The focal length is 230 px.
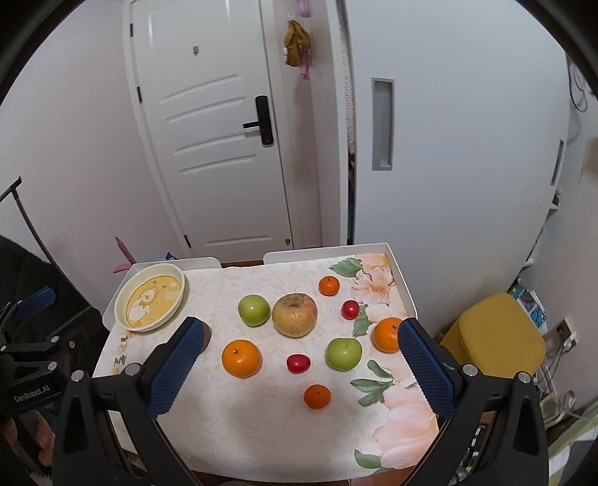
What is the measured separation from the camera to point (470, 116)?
0.338 m

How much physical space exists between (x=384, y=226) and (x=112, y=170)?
1.219 metres

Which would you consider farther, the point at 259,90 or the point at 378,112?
the point at 259,90

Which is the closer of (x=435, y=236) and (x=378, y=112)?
(x=378, y=112)

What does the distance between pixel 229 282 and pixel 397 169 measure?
436 mm

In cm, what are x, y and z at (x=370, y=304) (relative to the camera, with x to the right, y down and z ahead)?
(13.0, 9.0, 40.0)

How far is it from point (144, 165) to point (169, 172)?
0.177m

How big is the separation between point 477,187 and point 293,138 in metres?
0.919

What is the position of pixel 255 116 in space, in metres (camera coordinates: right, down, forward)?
(-0.225, -0.710, 1.009)

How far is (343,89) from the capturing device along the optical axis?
333 mm

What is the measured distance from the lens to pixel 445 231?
1.799 feet

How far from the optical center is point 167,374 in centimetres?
6.8

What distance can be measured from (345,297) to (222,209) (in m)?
1.162

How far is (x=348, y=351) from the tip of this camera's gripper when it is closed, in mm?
197

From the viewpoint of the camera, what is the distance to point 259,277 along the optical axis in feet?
1.577

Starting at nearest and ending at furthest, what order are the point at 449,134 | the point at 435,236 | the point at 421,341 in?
the point at 421,341, the point at 449,134, the point at 435,236

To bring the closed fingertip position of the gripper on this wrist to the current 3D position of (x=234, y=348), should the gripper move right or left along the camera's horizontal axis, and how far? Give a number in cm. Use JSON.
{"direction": "left", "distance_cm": 9.6}

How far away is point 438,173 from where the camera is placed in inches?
17.30

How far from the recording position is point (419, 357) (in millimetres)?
83

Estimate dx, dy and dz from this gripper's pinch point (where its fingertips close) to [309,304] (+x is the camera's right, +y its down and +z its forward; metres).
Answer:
(0.014, 0.039, 0.217)

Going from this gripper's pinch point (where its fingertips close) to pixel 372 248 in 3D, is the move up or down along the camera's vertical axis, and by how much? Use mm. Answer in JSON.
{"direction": "up", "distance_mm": 50}

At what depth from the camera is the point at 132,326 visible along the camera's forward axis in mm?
384

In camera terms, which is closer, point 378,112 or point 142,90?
point 378,112

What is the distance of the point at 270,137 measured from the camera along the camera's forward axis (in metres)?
1.078

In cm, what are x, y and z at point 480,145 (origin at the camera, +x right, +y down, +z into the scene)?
(44.1, -26.7, 38.2)

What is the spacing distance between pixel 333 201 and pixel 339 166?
0.183m

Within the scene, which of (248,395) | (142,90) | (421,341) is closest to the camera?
(421,341)
